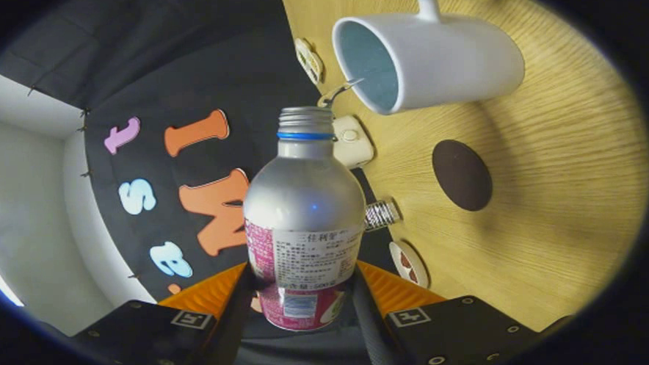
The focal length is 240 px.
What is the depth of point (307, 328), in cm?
12.3
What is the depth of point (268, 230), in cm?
10.1
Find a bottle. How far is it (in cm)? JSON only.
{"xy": [305, 202], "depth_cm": 9.7}
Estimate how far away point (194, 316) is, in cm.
7.2
